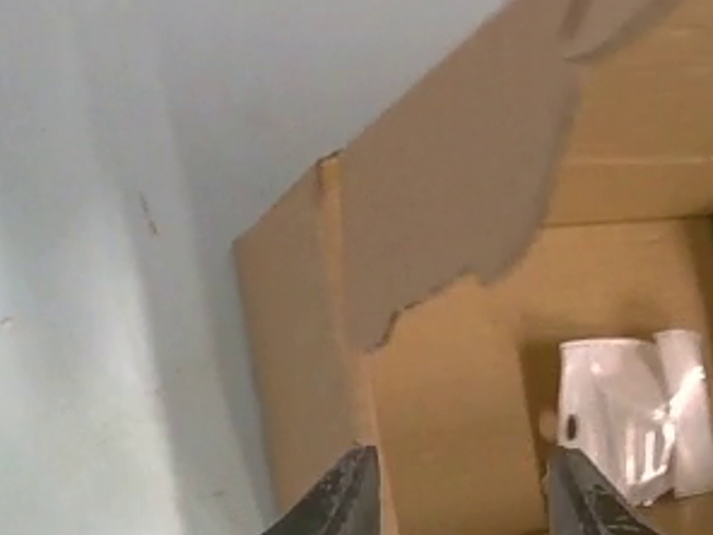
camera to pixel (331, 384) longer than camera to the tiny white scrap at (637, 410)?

no

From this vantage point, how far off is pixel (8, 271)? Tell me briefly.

Estimated at 20.4cm.

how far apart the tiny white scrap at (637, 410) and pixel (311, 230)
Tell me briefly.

Just about 13.6cm.

